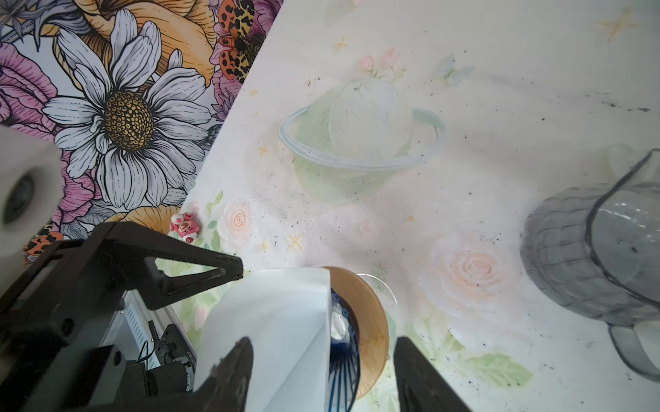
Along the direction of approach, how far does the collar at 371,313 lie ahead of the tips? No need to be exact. 3 in
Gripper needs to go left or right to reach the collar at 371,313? right
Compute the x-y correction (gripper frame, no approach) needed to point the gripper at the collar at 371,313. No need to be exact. right: 2 in; down: 2 in
